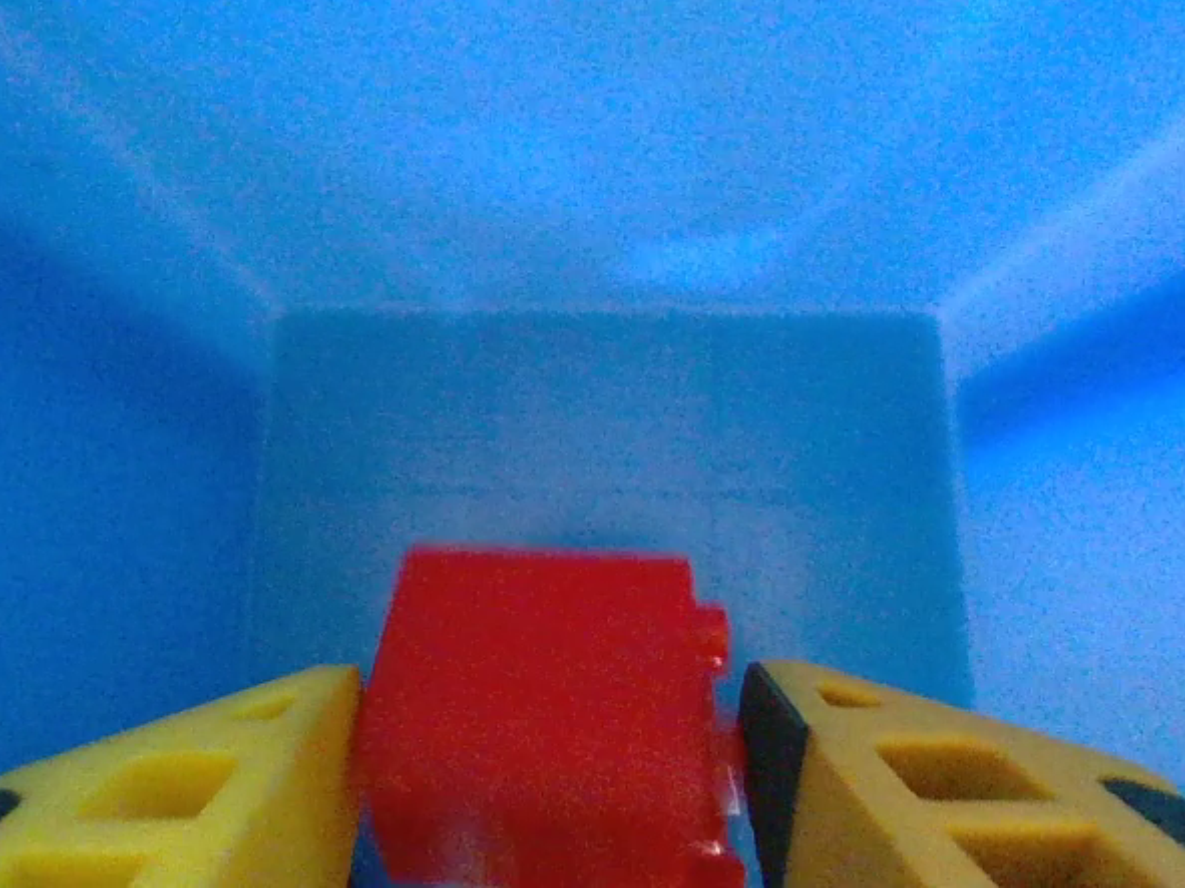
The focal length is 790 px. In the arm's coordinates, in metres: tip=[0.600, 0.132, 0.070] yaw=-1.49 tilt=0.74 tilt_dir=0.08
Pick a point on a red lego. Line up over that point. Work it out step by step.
Red lego: at (544, 746)
Spot straight below the gripper: (554, 706)
Offset right in the image ≈ -0.001 m
Offset up in the image ≈ -0.002 m
Image right, in the arm's axes = (cos(yaw), sin(yaw)) = (cos(-1.49), sin(-1.49)) = (0.081, -0.997)
Image up, in the arm's axes = (-sin(yaw), cos(yaw)) = (0.997, 0.081)
Move = offset right × image right + offset up × image up = -0.001 × (0.081, -0.997) + (-0.002) × (0.997, 0.081) = (-0.002, 0.001) m
Goal = tip + move = (0.600, 0.132) + (-0.002, 0.001) = (0.598, 0.133) m
Length of the move = √((-0.002)² + 0.001²) = 0.002 m
Lined up to begin with (within 0.02 m)? 0.002 < 0.02, so yes
